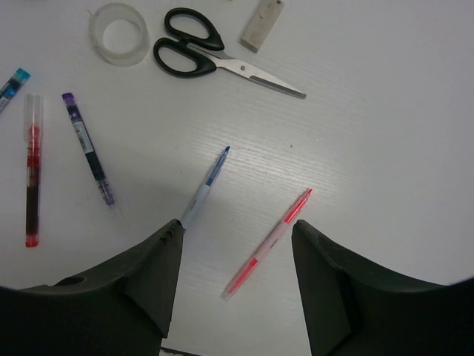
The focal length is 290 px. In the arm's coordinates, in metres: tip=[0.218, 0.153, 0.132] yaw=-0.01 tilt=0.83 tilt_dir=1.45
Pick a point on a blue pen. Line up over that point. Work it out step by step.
Blue pen: pixel (201, 194)
Going straight down, the gripper lands at: (220, 200)
Error right in the picture: about -0.019 m
Error up in the picture: about 0.006 m
Picture right, in the arm's axes = (cos(yaw), sin(yaw)) = (cos(-0.01), sin(-0.01)) = (1.000, -0.010)
Picture up, in the arm's axes = (-sin(yaw), cos(yaw)) = (0.010, 1.000)
Move = error right * picture right + error up * picture up = -0.019 * (1.000, -0.010) + 0.006 * (0.010, 1.000) = (-0.019, 0.006) m
Target = tip + move = (0.218, 0.153) + (-0.019, 0.006) = (0.199, 0.159) m
Length of the move = sqrt((-0.019)^2 + 0.006^2) = 0.01992 m
Lined up before the move (within 0.02 m)? 0.01992 < 0.02, so yes
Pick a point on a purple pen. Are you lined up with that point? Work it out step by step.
Purple pen: pixel (75, 115)
Going straight down, the gripper lands at: (220, 200)
Error right in the picture: about -0.135 m
Error up in the picture: about 0.081 m
Picture right, in the arm's axes = (cos(yaw), sin(yaw)) = (cos(-0.01), sin(-0.01)) = (1.000, -0.010)
Picture up, in the arm's axes = (-sin(yaw), cos(yaw)) = (0.010, 1.000)
Move = error right * picture right + error up * picture up = -0.135 * (1.000, -0.010) + 0.081 * (0.010, 1.000) = (-0.134, 0.082) m
Target = tip + move = (0.218, 0.153) + (-0.134, 0.082) = (0.084, 0.235) m
Length of the move = sqrt((-0.134)^2 + 0.082^2) = 0.157 m
Lined up (within 0.02 m)? 0.157 >= 0.02, so no
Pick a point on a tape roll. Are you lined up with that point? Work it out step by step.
Tape roll: pixel (114, 11)
Going straight down, the gripper lands at: (220, 200)
Error right in the picture: about -0.098 m
Error up in the picture: about 0.176 m
Picture right, in the arm's axes = (cos(yaw), sin(yaw)) = (cos(-0.01), sin(-0.01)) = (1.000, -0.010)
Picture up, in the arm's axes = (-sin(yaw), cos(yaw)) = (0.010, 1.000)
Move = error right * picture right + error up * picture up = -0.098 * (1.000, -0.010) + 0.176 * (0.010, 1.000) = (-0.096, 0.177) m
Target = tip + move = (0.218, 0.153) + (-0.096, 0.177) = (0.122, 0.330) m
Length of the move = sqrt((-0.096)^2 + 0.177^2) = 0.201 m
Lined up (within 0.02 m)? 0.201 >= 0.02, so no
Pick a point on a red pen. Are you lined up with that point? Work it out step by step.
Red pen: pixel (33, 101)
Going straight down, the gripper lands at: (220, 200)
Error right in the picture: about -0.172 m
Error up in the picture: about 0.093 m
Picture right, in the arm's axes = (cos(yaw), sin(yaw)) = (cos(-0.01), sin(-0.01)) = (1.000, -0.010)
Picture up, in the arm's axes = (-sin(yaw), cos(yaw)) = (0.010, 1.000)
Move = error right * picture right + error up * picture up = -0.172 * (1.000, -0.010) + 0.093 * (0.010, 1.000) = (-0.171, 0.095) m
Target = tip + move = (0.218, 0.153) + (-0.171, 0.095) = (0.047, 0.248) m
Length of the move = sqrt((-0.171)^2 + 0.095^2) = 0.196 m
Lined up (within 0.02 m)? 0.196 >= 0.02, so no
